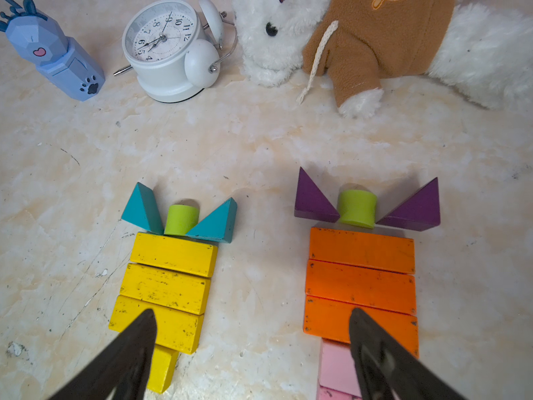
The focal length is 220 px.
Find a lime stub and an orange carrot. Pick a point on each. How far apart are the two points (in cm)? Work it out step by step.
Lime stub: at (181, 219), depth ~ 24.2 cm
Orange carrot: at (361, 283), depth ~ 19.8 cm
Offset in the image plane ~ 17.8 cm
Depth offset = 24.2 - 19.8 = 4.4 cm
Total distance = sqrt(offset in the image plane**2 + depth offset**2) = sqrt(17.8**2 + 4.4**2) = 18.3 cm
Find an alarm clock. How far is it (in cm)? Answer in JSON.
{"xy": [166, 45], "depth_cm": 28.0}
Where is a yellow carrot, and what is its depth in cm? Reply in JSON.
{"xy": [166, 287], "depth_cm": 22.4}
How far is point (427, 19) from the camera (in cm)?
20.0
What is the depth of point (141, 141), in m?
0.30
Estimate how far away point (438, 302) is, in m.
0.20
